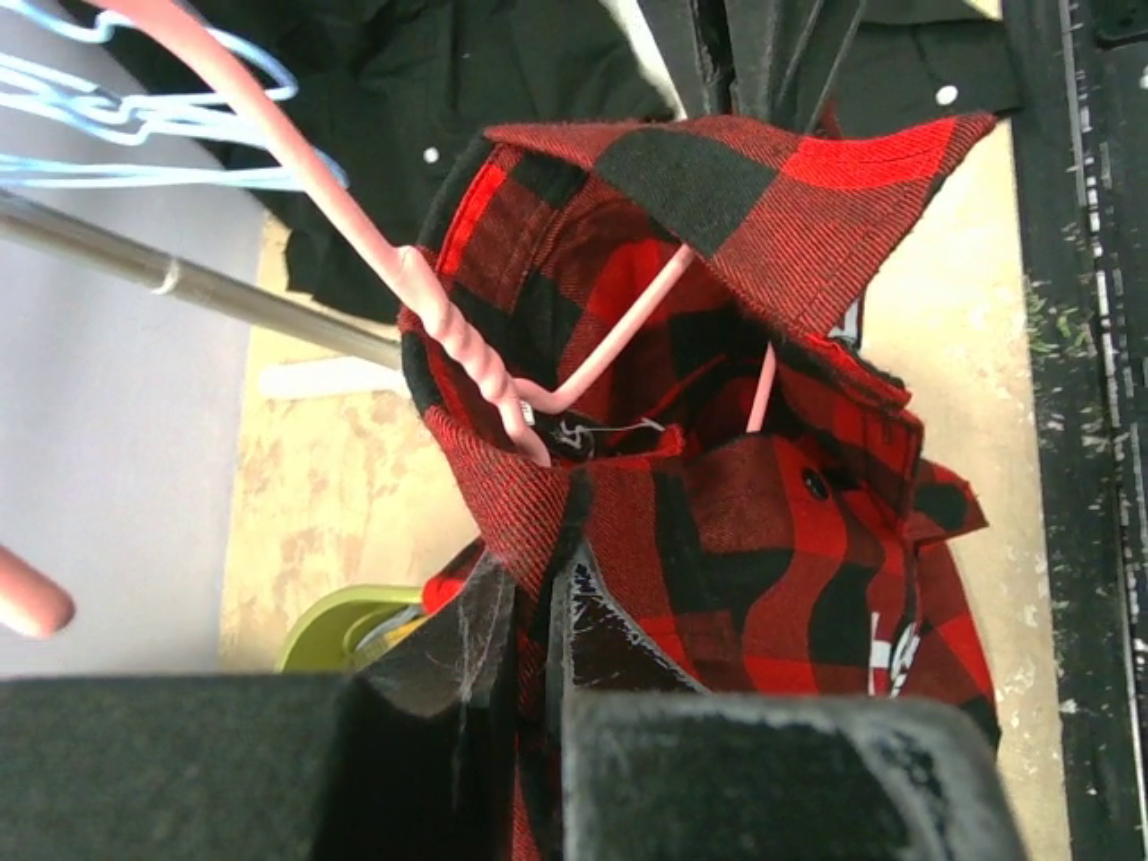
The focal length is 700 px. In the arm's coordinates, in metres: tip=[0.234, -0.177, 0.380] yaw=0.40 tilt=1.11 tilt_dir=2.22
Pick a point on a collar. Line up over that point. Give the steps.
Collar: pixel (530, 601)
Going straight down, the gripper lands at: (808, 578)
Gap right in the picture ~ 0.014 m (as if seen from straight overhead; perspective puts the point's pixel left of the landing spot)
Gap up in the picture ~ -0.009 m
Picture right, in the arm's axes = (cos(yaw), sin(yaw)) = (cos(0.40), sin(0.40)) = (0.921, 0.389)
Picture up, in the arm's axes = (-sin(yaw), cos(yaw)) = (-0.389, 0.921)
Move = gap right * picture right + gap up * picture up = 0.014 * (0.921, 0.389) + (-0.009) * (-0.389, 0.921) = (0.016, -0.003) m
Goal = tip + move = (0.234, -0.177) + (0.016, -0.003) = (0.250, -0.180) m
Length of the move = sqrt(0.016**2 + (-0.003)**2) = 0.016 m
Lined up before the move (within 0.02 m)? 0.016 < 0.02, so yes
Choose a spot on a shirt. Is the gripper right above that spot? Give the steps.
Shirt: pixel (774, 539)
Going straight down, the gripper lands at: (808, 578)
Gap right in the picture ~ 0.031 m (as if seen from straight overhead; perspective puts the point's pixel left of the landing spot)
Gap up in the picture ~ 0.007 m
Picture right, in the arm's axes = (cos(yaw), sin(yaw)) = (cos(0.40), sin(0.40)) = (0.921, 0.389)
Picture up, in the arm's axes = (-sin(yaw), cos(yaw)) = (-0.389, 0.921)
Move = gap right * picture right + gap up * picture up = 0.031 * (0.921, 0.389) + 0.007 * (-0.389, 0.921) = (0.026, 0.019) m
Goal = tip + move = (0.234, -0.177) + (0.026, 0.019) = (0.260, -0.158) m
Length of the move = sqrt(0.026**2 + 0.019**2) = 0.032 m
Lined up (within 0.02 m)? 0.032 >= 0.02, so no
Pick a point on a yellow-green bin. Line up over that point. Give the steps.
Yellow-green bin: pixel (341, 628)
Going straight down, the gripper lands at: (808, 578)
Gap right in the picture ~ -0.271 m
Gap up in the picture ~ -0.032 m
Picture right, in the arm's axes = (cos(yaw), sin(yaw)) = (cos(0.40), sin(0.40)) = (0.921, 0.389)
Picture up, in the arm's axes = (-sin(yaw), cos(yaw)) = (-0.389, 0.921)
Move = gap right * picture right + gap up * picture up = -0.271 * (0.921, 0.389) + (-0.032) * (-0.389, 0.921) = (-0.237, -0.135) m
Goal = tip + move = (0.234, -0.177) + (-0.237, -0.135) = (-0.003, -0.312) m
Length of the move = sqrt((-0.237)**2 + (-0.135)**2) = 0.273 m
Lined up before the move (within 0.02 m)? 0.273 >= 0.02, so no
